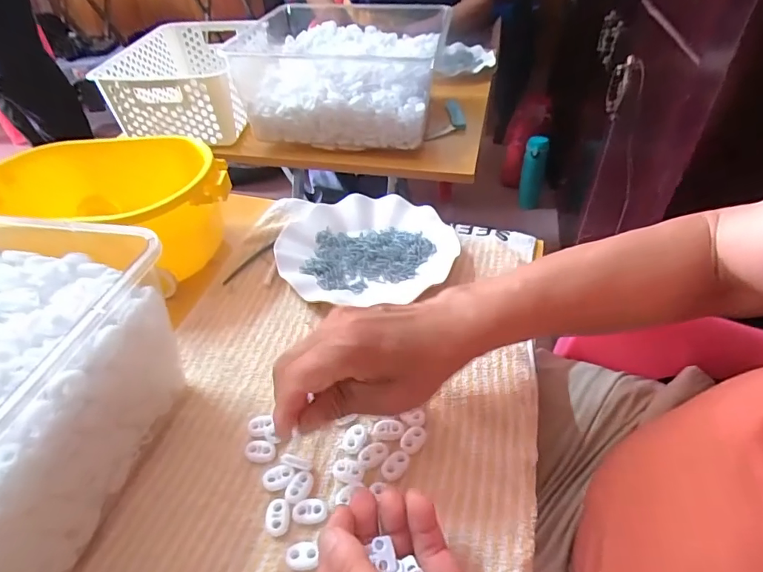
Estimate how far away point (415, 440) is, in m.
0.331
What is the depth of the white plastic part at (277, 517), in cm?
29.8
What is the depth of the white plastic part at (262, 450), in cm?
33.3
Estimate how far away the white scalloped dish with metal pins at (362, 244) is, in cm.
50.7
